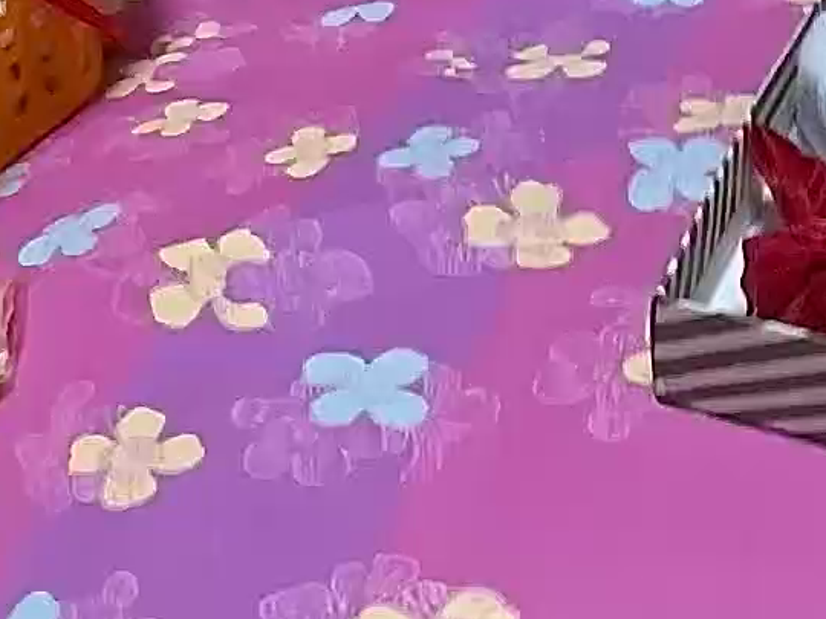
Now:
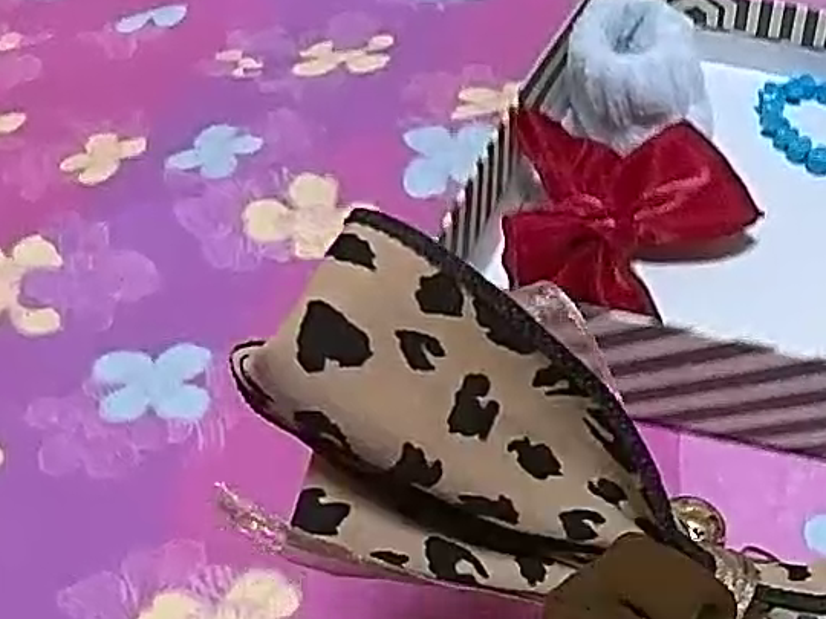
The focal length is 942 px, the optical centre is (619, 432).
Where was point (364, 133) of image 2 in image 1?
[586, 142]
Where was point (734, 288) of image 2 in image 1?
out of view
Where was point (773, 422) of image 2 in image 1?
out of view
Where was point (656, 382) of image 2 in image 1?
out of view
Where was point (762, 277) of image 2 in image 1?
out of view
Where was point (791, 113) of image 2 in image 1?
out of view
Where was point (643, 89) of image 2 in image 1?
out of view
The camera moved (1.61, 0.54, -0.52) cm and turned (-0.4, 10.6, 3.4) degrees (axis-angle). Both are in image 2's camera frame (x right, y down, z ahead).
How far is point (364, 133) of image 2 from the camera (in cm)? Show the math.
Match in image 1: (586, 142)
Lens distortion: too large to triangulate
Depth ≈ 34.9 cm
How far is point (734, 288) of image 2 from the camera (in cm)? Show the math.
Match in image 1: out of view, so can't triangulate
Depth ≈ 29.8 cm
